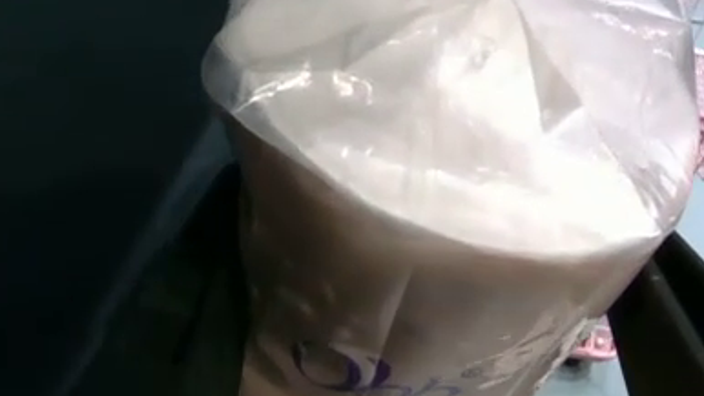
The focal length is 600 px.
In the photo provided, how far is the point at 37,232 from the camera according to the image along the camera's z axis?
10.63 inches

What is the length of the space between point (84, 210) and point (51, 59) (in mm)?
106

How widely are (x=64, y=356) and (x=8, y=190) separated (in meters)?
0.091

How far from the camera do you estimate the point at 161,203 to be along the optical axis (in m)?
0.288

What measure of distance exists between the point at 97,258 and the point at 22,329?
4.0 cm

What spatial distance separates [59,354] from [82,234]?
57mm

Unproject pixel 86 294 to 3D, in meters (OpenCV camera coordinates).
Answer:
(-0.110, 0.041, 0.255)

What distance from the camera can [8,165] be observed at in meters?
0.290

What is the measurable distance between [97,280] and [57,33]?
0.164m

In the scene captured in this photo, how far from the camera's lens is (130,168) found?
0.296m

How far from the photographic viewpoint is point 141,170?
0.296 m

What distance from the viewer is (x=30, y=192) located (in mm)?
282

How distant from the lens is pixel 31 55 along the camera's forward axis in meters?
0.335

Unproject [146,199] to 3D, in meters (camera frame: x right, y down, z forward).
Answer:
(-0.096, 0.001, 0.287)

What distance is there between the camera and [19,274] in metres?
0.257

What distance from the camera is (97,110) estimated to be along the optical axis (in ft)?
1.034

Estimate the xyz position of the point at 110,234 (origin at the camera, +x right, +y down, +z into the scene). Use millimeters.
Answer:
(-107, 17, 274)
